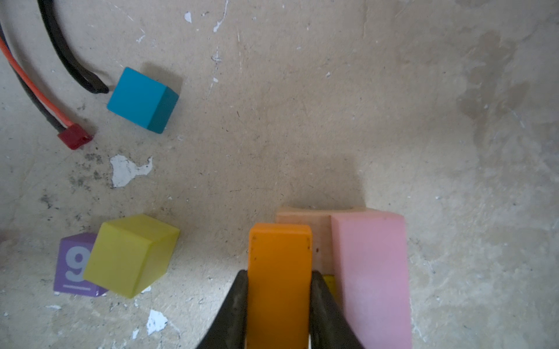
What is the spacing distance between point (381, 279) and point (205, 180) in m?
0.11

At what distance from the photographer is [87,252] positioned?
0.390 ft

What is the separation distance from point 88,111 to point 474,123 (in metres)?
0.27

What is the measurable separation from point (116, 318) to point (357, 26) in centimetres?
24.9

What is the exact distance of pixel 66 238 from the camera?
0.12 meters

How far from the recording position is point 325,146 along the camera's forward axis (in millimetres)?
133

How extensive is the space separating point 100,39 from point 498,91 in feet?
0.92

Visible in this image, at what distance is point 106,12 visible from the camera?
142mm

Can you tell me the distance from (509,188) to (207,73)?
216 millimetres

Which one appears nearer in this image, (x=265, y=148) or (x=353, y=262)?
(x=353, y=262)

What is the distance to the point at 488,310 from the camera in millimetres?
126

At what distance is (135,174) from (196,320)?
0.10m

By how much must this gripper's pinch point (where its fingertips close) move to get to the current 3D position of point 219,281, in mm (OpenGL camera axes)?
(-38, -17, -37)

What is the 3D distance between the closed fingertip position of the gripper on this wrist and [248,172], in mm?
67

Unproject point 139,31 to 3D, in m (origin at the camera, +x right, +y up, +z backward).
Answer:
(-0.100, 0.095, -0.141)

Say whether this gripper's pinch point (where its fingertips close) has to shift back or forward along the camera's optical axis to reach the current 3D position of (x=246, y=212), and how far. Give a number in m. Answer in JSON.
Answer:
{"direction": "forward", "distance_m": 0.038}

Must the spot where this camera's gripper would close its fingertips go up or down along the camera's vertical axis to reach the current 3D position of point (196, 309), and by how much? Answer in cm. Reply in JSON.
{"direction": "down", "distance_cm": 3.5}

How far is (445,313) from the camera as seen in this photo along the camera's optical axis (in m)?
0.13

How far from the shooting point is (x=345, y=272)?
0.281 feet

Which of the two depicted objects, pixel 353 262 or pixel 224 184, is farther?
pixel 224 184

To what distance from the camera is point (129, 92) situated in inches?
4.84

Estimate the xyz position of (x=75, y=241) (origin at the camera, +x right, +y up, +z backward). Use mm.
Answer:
(-125, -40, -120)

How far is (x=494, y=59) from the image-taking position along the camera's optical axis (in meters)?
0.13

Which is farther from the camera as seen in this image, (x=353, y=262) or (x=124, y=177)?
(x=124, y=177)

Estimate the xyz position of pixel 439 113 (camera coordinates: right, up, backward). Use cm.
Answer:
(10.9, 3.7, -13.2)
